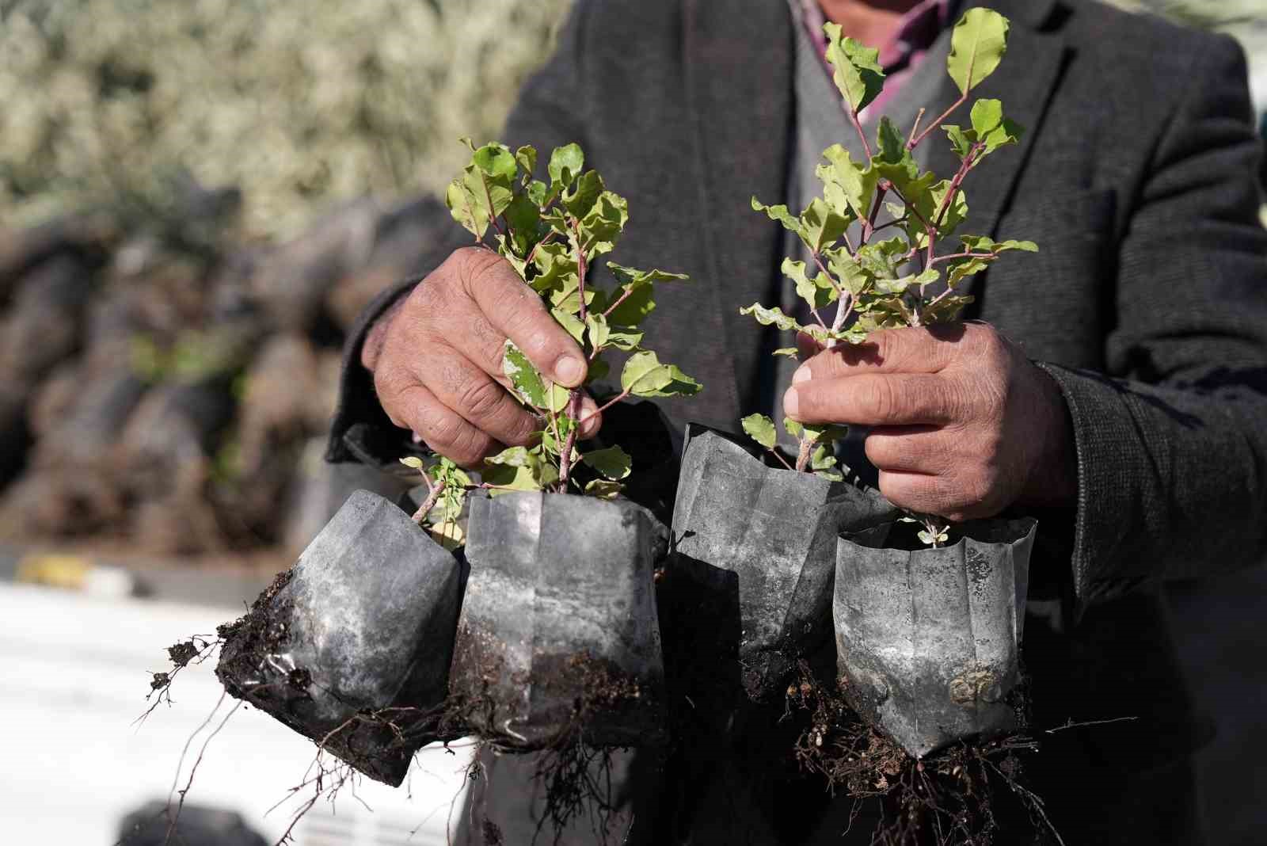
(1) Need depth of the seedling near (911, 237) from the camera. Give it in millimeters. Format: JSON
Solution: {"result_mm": 647}
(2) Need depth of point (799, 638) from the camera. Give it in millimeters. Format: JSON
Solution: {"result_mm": 660}
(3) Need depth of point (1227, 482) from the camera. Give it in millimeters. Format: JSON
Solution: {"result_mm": 747}
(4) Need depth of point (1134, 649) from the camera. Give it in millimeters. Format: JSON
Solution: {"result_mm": 850}
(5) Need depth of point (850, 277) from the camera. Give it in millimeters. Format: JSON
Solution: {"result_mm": 627}
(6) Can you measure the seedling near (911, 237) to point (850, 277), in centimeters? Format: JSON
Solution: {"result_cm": 3.9}
